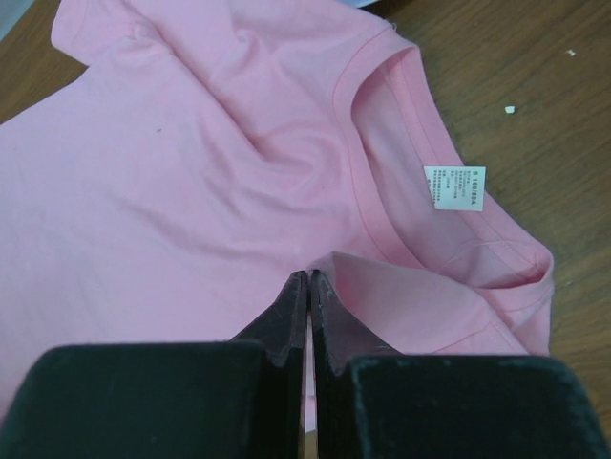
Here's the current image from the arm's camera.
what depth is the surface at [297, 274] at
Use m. Approximately 0.142 metres.
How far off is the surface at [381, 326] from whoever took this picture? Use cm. Depth: 24.8 centimetres.
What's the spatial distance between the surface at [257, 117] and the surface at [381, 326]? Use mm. Somewhere around 187 millimetres.
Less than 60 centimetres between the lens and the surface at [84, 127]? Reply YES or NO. YES
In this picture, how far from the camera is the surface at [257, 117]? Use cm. That's 30.2 centimetres.
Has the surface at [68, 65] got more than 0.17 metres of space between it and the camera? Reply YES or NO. YES
